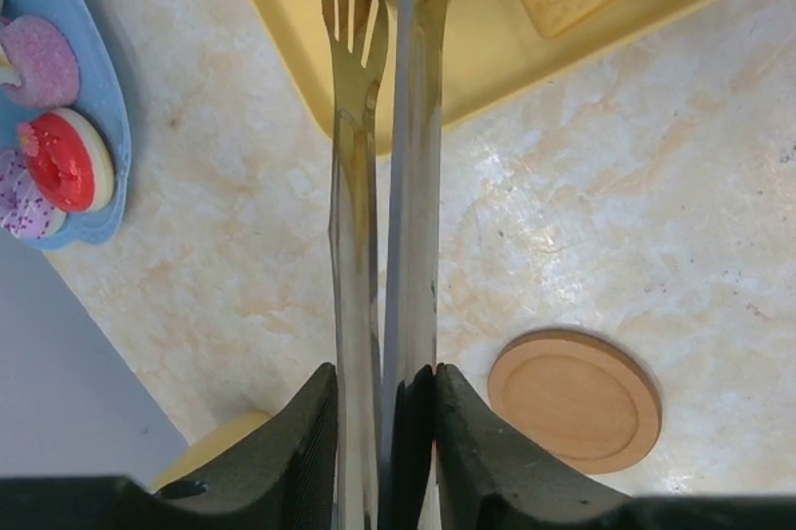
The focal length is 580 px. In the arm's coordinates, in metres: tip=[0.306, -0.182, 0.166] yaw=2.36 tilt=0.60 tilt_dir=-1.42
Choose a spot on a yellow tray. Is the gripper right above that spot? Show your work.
Yellow tray: pixel (502, 59)
Going straight down, the gripper lands at: (546, 201)
Offset right in the image ~ -0.025 m
Offset up in the image ~ 0.059 m
Image right, in the arm's axes = (cos(yaw), sin(yaw)) = (cos(2.36), sin(2.36)) = (-0.710, 0.704)
Image up, in the arm's axes = (-sin(yaw), cos(yaw)) = (-0.704, -0.710)
Move = offset right * image right + offset up * image up = -0.025 * (-0.710, 0.704) + 0.059 * (-0.704, -0.710) = (-0.024, -0.059) m
New position = tip + move = (0.306, -0.182) + (-0.024, -0.059) = (0.282, -0.241) m
Length of the move = sqrt((-0.024)**2 + (-0.059)**2) = 0.064 m
Lined up (within 0.02 m)? 0.064 >= 0.02, so no
